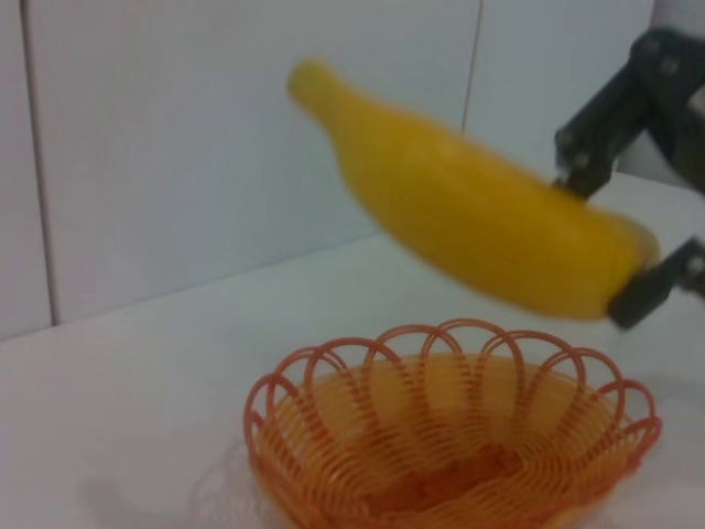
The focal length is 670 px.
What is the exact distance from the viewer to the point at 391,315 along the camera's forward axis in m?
0.449

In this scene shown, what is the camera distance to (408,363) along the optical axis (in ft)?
1.074

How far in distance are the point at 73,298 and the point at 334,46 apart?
24.6cm

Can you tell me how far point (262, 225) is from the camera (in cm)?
48.9

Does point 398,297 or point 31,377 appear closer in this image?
point 31,377

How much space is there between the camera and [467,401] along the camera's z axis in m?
0.327

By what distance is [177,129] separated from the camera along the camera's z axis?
411 millimetres

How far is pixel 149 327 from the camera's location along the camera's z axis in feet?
1.341

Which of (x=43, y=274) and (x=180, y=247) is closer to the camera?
(x=43, y=274)

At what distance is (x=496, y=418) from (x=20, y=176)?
27.1 cm

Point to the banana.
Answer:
[474, 226]

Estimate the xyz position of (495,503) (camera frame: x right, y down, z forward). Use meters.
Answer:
(0.062, 0.097, 0.278)

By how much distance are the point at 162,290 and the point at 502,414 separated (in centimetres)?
23.6

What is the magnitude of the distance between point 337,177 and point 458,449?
27.8 cm

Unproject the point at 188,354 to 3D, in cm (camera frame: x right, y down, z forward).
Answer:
(-8.9, 5.0, 38.5)

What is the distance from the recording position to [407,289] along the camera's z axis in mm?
492

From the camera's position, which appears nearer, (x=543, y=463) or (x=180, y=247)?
(x=543, y=463)

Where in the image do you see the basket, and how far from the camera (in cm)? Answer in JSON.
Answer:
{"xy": [452, 435], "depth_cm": 31.2}

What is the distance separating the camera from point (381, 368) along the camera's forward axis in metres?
0.322
